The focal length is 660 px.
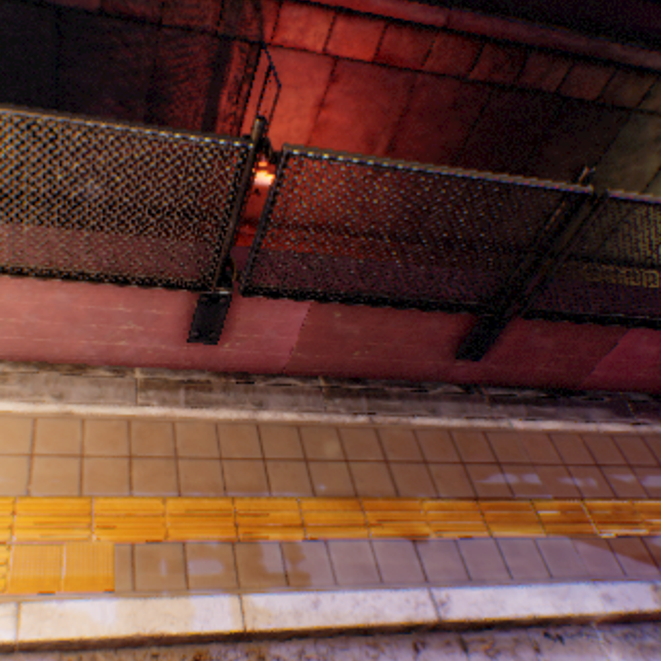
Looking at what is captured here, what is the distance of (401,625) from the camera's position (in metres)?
4.55

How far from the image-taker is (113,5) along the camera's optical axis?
12.8m

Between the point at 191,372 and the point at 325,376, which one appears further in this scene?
the point at 325,376

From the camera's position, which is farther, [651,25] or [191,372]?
[651,25]

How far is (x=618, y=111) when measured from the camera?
710 inches

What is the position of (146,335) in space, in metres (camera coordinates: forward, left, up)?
(4.97, 1.45, -0.04)

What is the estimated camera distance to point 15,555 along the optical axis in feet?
12.6

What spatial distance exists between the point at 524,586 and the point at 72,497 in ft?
10.9

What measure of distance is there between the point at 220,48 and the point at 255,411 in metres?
11.1

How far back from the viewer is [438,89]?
53.0 ft

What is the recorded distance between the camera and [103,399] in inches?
193

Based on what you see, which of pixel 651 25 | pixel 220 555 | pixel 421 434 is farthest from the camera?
pixel 651 25

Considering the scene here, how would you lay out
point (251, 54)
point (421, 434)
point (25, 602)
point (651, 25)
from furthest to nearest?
point (651, 25), point (251, 54), point (421, 434), point (25, 602)

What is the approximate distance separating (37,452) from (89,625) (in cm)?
128

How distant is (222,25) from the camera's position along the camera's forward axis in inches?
538

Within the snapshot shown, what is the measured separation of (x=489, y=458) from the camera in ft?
19.3

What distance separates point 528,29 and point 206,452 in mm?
14009

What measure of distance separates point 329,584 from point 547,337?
300 centimetres

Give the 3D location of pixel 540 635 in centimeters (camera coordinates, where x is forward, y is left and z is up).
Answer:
(505, -148, -222)

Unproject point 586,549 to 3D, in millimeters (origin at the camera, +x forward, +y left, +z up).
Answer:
(5531, -1953, -1726)

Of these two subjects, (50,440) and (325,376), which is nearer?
(50,440)

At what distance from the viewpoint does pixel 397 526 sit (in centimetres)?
504

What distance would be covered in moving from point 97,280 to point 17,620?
7.09ft
